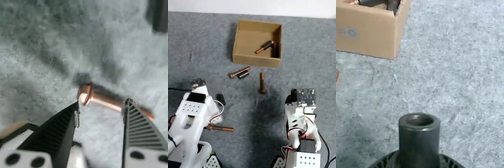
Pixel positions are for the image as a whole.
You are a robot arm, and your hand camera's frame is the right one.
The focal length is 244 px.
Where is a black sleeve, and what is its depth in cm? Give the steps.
Location: (418, 144)
Edges: (400, 154), (438, 154)
Apparent size = 438 - 400 = 38 px
Physical size ≈ 1.8 cm
Distance from the camera = focal length * physical size / apparent size = 244 * 1.8 / 38 = 11.6 cm
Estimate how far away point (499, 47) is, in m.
0.27
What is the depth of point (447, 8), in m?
0.29
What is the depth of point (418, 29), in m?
0.27
